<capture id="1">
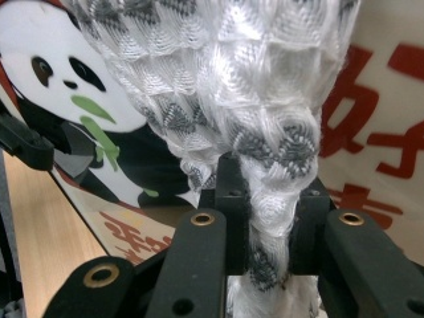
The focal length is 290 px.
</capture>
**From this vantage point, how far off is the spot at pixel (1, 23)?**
Approximately 135 mm.

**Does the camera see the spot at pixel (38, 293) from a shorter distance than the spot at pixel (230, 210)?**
no

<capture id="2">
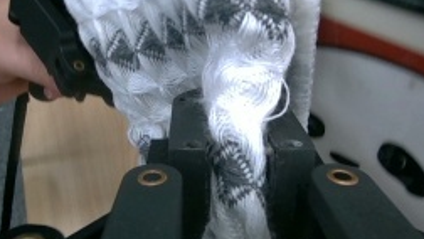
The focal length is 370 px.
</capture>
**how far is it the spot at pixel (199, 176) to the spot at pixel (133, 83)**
45 mm

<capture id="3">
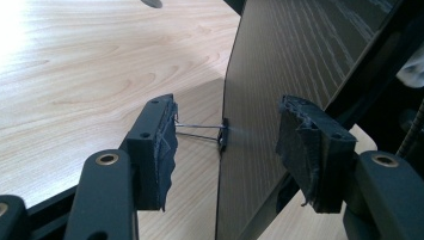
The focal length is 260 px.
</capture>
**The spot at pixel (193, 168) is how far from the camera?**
295 mm from the camera.

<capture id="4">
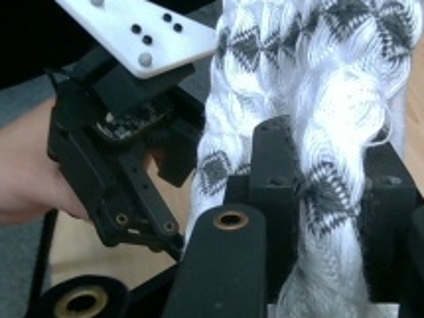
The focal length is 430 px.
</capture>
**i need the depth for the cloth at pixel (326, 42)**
About 85 mm.

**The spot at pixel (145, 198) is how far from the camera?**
Depth: 214 mm.

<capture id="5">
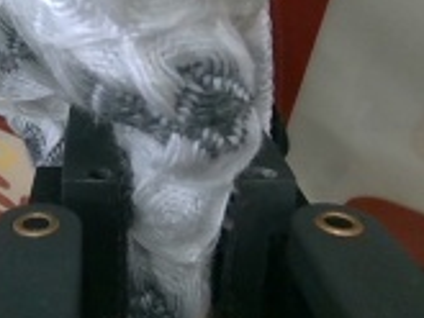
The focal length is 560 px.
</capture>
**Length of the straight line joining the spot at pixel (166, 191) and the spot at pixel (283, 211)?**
16 mm or so.

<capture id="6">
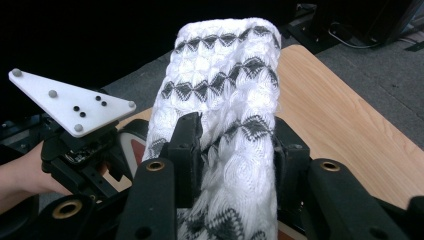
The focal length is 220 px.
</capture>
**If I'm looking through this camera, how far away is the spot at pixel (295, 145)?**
78 mm.

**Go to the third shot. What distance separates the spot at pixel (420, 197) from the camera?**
Somewhere near 59 mm.

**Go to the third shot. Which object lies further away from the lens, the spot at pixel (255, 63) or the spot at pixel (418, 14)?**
The spot at pixel (255, 63) is further.

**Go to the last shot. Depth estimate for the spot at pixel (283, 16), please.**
Somewhere near 1419 mm.

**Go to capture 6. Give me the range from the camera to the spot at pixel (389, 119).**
I'd say 1087 mm.

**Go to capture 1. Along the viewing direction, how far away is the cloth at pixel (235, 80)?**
About 66 mm from the camera.

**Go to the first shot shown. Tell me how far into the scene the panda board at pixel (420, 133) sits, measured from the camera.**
About 78 mm from the camera.

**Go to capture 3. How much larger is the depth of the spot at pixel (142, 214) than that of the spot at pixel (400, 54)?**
By about 160 mm.

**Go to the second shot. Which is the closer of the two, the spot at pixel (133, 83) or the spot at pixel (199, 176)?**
The spot at pixel (199, 176) is closer to the camera.

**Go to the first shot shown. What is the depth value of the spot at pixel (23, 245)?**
I'd say 392 mm.

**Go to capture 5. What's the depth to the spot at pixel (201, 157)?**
The spot at pixel (201, 157) sits about 76 mm away.

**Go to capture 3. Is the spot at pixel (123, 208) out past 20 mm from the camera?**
yes

